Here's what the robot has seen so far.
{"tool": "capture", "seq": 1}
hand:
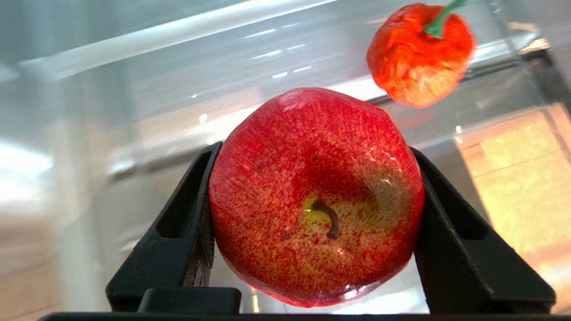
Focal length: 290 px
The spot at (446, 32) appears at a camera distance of 20.6 centimetres.
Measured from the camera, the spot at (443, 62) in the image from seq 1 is 20.3 centimetres away.
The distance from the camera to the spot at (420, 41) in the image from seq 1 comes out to 20.5 centimetres.
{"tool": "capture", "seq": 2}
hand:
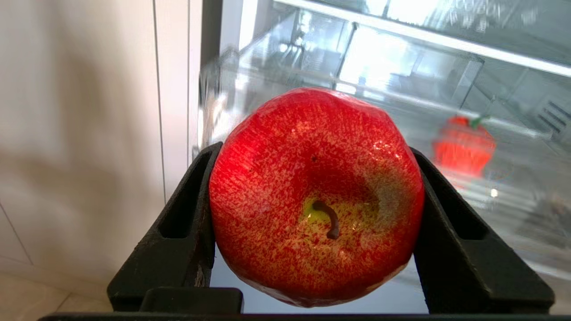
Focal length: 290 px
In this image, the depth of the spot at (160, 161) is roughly 54.9 centimetres.
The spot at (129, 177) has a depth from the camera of 59.0 centimetres.
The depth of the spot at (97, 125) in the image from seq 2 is 52.7 centimetres.
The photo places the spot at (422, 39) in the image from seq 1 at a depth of 20.5 centimetres.
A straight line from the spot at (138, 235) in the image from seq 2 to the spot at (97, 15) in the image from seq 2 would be 47.0 centimetres long.
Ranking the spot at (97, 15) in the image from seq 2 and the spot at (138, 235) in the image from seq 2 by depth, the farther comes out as the spot at (138, 235) in the image from seq 2.
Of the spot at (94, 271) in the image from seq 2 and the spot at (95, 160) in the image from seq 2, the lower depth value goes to the spot at (95, 160) in the image from seq 2.
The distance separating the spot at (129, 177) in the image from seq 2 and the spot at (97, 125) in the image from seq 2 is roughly 12.0 centimetres.
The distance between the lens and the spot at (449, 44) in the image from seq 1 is 20.5 centimetres.
